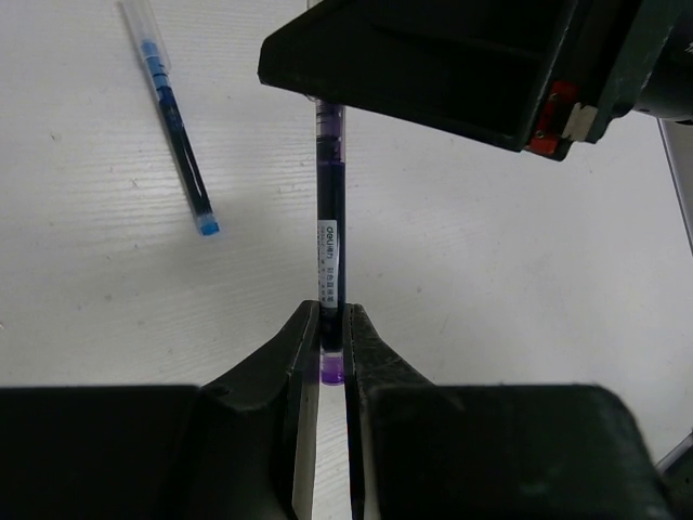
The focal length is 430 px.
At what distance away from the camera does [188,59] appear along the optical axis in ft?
0.816

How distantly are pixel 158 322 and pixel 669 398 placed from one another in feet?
1.705

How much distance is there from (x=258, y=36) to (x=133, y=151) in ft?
0.375

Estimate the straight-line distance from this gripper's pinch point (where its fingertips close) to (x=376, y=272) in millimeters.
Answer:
146

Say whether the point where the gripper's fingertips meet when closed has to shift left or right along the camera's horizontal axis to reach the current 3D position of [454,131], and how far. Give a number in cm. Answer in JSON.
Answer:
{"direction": "right", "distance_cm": 3.6}

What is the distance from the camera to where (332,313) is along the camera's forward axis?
13.8 cm

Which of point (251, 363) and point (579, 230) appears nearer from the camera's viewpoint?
point (251, 363)

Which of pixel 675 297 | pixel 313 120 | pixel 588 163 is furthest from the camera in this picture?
pixel 675 297

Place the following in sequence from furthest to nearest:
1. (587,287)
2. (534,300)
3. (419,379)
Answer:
(587,287), (534,300), (419,379)

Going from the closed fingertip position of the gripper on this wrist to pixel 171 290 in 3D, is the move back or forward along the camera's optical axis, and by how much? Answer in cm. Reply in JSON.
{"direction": "forward", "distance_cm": 7.7}

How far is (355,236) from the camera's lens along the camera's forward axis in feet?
0.946

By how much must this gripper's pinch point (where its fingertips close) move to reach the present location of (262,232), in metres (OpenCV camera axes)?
(-0.047, -0.037, 0.107)

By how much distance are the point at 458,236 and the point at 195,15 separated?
0.773ft

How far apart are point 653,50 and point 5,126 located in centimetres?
25.9

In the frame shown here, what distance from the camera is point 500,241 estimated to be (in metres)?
0.359

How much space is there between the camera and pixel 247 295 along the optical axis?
24.7 cm

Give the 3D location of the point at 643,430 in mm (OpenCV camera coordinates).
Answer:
(298, 167, 425)

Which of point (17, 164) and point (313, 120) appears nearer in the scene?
point (17, 164)

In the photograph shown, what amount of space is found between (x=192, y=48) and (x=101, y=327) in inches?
6.64

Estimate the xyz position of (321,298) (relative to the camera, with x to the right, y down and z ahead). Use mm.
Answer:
(-9, 11, 140)

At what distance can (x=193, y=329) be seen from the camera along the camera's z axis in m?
0.229

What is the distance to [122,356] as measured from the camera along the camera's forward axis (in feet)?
0.691

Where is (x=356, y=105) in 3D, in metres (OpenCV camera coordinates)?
(0.002, -0.047, 0.125)

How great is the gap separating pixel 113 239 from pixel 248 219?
0.073 m

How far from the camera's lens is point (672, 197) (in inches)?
20.75

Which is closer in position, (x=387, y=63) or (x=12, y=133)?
(x=387, y=63)

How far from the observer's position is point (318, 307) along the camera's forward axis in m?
0.138
